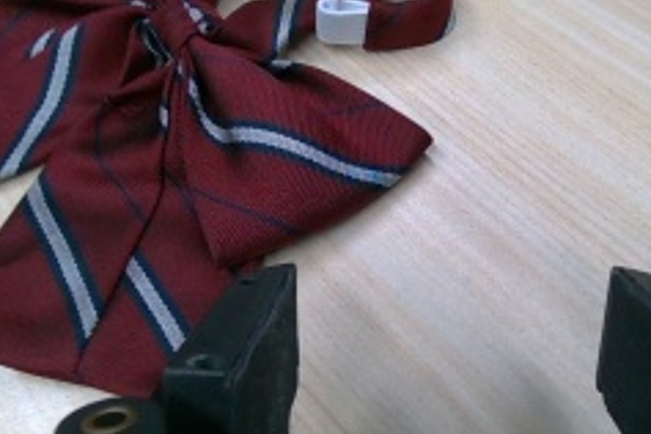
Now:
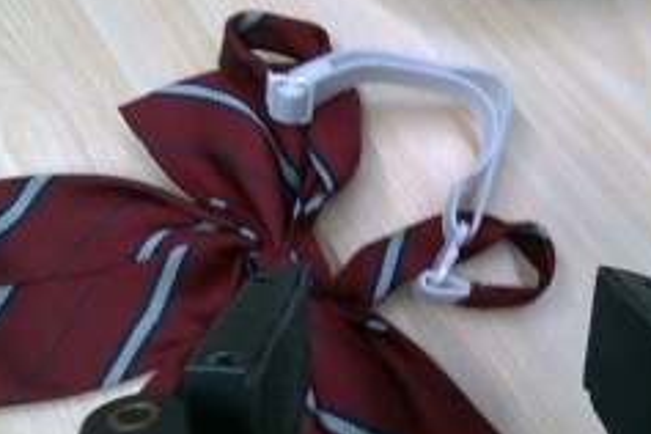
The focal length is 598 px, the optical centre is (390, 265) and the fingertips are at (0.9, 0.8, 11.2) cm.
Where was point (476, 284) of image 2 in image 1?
[374, 0]
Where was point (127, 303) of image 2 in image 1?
[24, 98]
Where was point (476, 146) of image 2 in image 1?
out of view
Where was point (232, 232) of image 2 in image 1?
[123, 5]
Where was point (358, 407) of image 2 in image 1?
[274, 119]
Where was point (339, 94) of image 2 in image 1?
out of view
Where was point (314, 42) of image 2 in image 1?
out of view
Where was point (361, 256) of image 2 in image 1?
[255, 8]
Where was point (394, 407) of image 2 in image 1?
[313, 123]
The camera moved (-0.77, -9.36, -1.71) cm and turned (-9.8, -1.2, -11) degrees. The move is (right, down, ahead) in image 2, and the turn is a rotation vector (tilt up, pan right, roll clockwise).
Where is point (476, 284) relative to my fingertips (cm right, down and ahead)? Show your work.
Match in image 1: (374, 0)
Lens distortion: small
Corrected for the turn = (374, 0) rotated by (9.8, 1.2, 11) degrees = (452, -130)
Parallax in y = -130 - 284 = -414 px
Pixels from centre = -130 - 265 = -395 px
Depth = (focal length × move down - pixels from centre × move ahead) / parallax = (598 × (-9.36) - (-395) × (-1.71)) / (-414) = (-5597.28 - 675.45) / (-414) = -6272.73 / (-414) = 15.2 cm
Right of the camera = (x - centre x) × depth / focal length = (476 - 390) × 15.2 / 598 = 2.2 cm
Down from the camera = (y - centre y) × depth / focal length = (284 - 265) × 15.2 / 598 = 0.5 cm
Offset = (right, down, depth) - fingertips = (2.2, 0.5, 15.2) - (0.9, 0.8, 11.2) = (1.3, -0.3, 4.0) cm
Between the fingers? no
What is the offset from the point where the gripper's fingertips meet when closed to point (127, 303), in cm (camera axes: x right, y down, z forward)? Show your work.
Match in image 1: (24, 98)
Lens distortion: small
Corrected for the turn = (24, 98) rotated by (9.8, 1.2, 11) degrees = (65, -88)
Parallax in y = -88 - 303 = -391 px
Pixels from centre = -88 - 265 = -353 px
Depth = (focal length × move down - pixels from centre × move ahead) / parallax = (598 × (-9.36) - (-353) × (-1.71)) / (-391) = (-5597.28 - 603.63) / (-391) = -6200.91 / (-391) = 15.9 cm
Right of the camera = (x - centre x) × depth / focal length = (127 - 390) × 15.9 / 598 = -7.0 cm
Down from the camera = (y - centre y) × depth / focal length = (303 - 265) × 15.9 / 598 = 1.0 cm
Offset = (right, down, depth) - fingertips = (-7.0, 1.0, 15.9) - (0.9, 0.8, 11.2) = (-7.9, 0.2, 4.7) cm
Between the fingers? no
